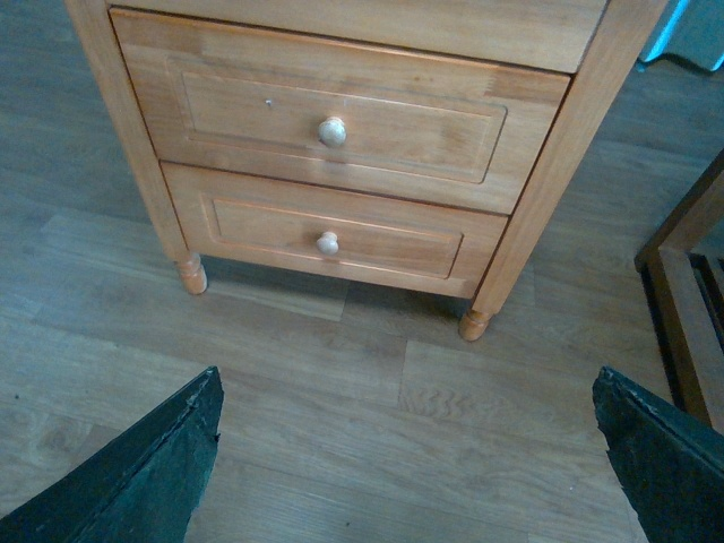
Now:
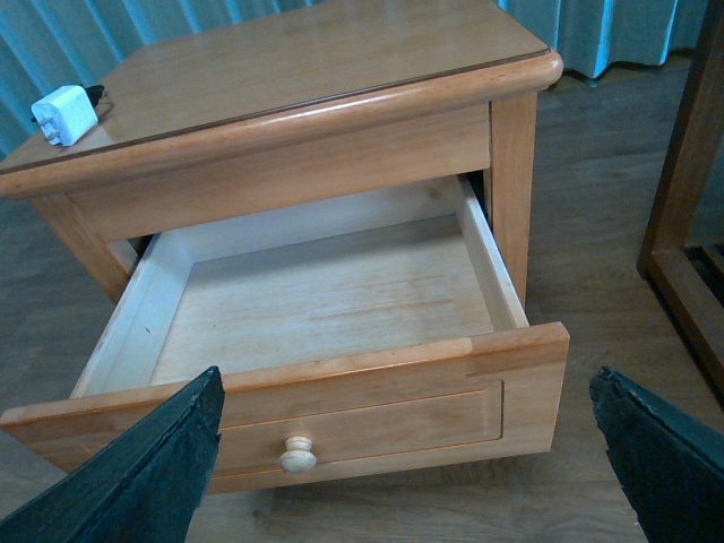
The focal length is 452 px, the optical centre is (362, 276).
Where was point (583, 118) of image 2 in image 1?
[622, 99]
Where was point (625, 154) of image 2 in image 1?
[652, 148]
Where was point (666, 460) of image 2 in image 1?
on the gripper
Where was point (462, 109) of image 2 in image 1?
out of view
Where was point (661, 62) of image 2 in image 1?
[713, 69]
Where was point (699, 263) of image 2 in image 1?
[698, 271]
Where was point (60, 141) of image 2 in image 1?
out of view
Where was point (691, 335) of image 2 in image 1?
[671, 335]
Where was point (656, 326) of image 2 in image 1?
[638, 318]
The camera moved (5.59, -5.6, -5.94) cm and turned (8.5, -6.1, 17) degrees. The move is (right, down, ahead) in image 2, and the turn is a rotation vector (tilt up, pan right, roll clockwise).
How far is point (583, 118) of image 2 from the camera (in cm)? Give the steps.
Match in image 1: (622, 99)
Lens distortion: small
Corrected for the turn = (622, 99) rotated by (-8.5, 6.1, -17) degrees = (616, 89)
Parallax in x = 616 - 583 = 33 px
Pixels from centre = 616 - 362 = 254 px
Depth = (focal length × move right - pixels from centre × move ahead) / parallax = (452 × 5.59 - 254 × (-5.94)) / 33 = (2526.68 - (-1508.76)) / 33 = 4035.44 / 33 = 122.3 cm
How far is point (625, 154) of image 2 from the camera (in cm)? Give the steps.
Match in image 1: (652, 148)
Lens distortion: small
Corrected for the turn = (652, 148) rotated by (-8.5, 6.1, -17) degrees = (666, 123)
Parallax in x = 666 - 625 = 41 px
Pixels from centre = 666 - 362 = 304 px
Depth = (focal length × move right - pixels from centre × move ahead) / parallax = (452 × 5.59 - 304 × (-5.94)) / 41 = (2526.68 - (-1805.76)) / 41 = 4332.44 / 41 = 105.7 cm
